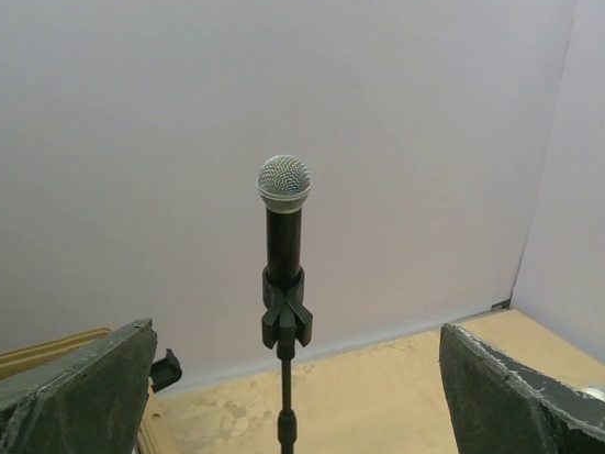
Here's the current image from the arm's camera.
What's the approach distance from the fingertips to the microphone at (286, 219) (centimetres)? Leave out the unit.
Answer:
24.8
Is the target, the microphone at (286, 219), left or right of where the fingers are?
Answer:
left
